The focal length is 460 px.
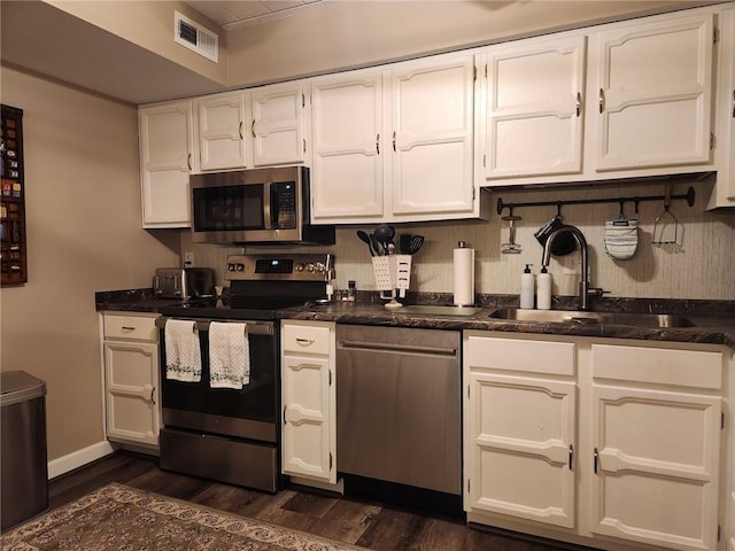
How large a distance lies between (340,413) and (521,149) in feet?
4.95

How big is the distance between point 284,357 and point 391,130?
50.5 inches

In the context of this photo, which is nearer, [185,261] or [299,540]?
[299,540]

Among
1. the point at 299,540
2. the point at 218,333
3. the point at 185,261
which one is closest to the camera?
the point at 299,540

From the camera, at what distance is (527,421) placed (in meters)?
1.89

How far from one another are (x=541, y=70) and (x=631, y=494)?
180 centimetres

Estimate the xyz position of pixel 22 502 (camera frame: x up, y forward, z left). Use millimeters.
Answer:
(-1018, 2057, 1549)

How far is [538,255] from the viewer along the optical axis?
240 cm

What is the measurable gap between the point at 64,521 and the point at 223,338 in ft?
3.44

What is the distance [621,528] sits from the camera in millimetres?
1767

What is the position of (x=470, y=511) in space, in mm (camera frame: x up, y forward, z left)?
(-1031, 2002, -449)

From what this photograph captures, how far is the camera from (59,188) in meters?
2.54

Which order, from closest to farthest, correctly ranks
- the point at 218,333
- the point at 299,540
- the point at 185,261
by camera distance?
1. the point at 299,540
2. the point at 218,333
3. the point at 185,261

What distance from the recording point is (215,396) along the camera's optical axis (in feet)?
8.04

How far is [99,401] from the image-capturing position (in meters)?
2.78

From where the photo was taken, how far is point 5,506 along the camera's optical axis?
2.00 meters

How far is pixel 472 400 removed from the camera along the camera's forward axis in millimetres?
1968

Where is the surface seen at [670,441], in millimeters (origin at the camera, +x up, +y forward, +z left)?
(-610, 1685, -1112)

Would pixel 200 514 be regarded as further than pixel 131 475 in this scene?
No

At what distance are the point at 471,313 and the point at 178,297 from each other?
1.89 m

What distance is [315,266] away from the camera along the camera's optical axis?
280 centimetres

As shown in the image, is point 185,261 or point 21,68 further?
point 185,261

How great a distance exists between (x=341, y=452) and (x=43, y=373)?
1680mm
